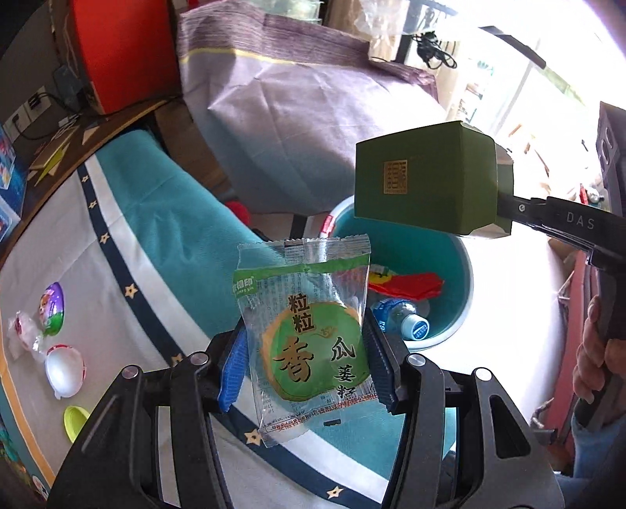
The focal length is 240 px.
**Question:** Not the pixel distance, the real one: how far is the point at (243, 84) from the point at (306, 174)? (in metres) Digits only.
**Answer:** 0.245

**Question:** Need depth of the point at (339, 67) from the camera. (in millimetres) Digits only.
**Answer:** 445

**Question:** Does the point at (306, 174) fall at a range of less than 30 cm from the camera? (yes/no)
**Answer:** no

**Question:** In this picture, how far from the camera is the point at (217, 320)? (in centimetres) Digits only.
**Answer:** 19.2

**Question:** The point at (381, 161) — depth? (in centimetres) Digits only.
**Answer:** 14.6

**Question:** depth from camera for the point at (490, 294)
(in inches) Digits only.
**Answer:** 13.8

